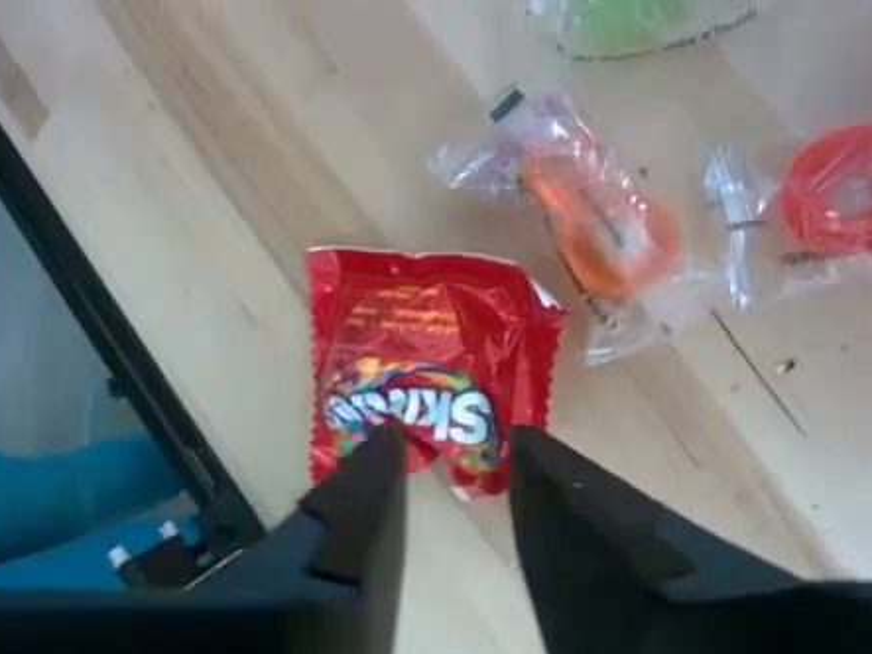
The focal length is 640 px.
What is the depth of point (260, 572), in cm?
6.0
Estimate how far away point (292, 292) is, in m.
0.20
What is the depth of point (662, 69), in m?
0.14
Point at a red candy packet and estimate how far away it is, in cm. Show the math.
Pixel: (436, 324)
Edge pixels: (426, 465), (437, 255)
Apparent span = √((437 − 426)² + (465 − 255)²) = 210 px
Real span ≈ 5.3 cm
Distance from the camera = focal length × real span ÷ apparent span = 640 × 5.3 ÷ 210 = 16.2 cm
